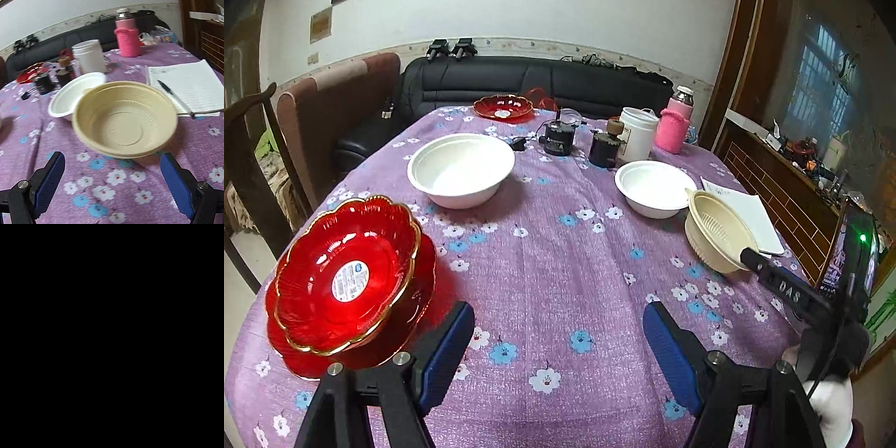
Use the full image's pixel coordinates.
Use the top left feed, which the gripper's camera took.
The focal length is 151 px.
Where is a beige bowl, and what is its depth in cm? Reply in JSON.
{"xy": [125, 119], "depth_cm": 26.3}
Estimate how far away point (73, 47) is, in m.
0.411
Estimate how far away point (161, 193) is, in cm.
15.5
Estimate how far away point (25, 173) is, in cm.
21.3
